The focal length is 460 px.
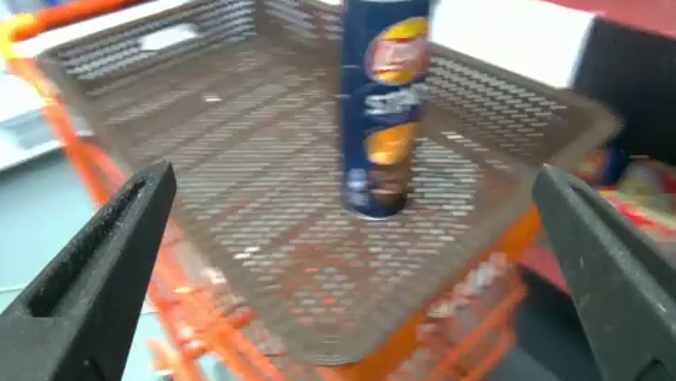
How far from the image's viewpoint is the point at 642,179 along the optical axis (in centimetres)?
74.5

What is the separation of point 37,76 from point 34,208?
136.2 cm

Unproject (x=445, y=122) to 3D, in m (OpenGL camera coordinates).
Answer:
(0.119, 0.076, -0.527)

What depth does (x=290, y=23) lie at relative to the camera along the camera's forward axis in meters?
0.648

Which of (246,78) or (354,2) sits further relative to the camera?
(246,78)

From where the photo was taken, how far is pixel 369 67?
1.046 feet

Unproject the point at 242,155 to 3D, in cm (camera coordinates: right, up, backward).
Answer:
(-10.2, 3.7, -50.0)

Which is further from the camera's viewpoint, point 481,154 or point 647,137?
point 647,137

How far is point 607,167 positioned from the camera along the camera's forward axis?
30.01 inches

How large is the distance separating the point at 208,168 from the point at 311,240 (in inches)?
5.80

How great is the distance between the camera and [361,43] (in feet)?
1.013

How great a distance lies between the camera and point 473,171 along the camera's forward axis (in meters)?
0.476

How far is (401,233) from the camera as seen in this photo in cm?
41.8

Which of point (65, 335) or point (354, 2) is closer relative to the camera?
point (65, 335)

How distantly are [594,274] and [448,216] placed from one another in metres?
0.336

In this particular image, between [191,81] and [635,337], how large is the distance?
0.593 metres

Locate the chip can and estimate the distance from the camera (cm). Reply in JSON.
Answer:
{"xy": [385, 100], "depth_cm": 33.7}

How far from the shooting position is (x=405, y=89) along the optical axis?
33.6 cm
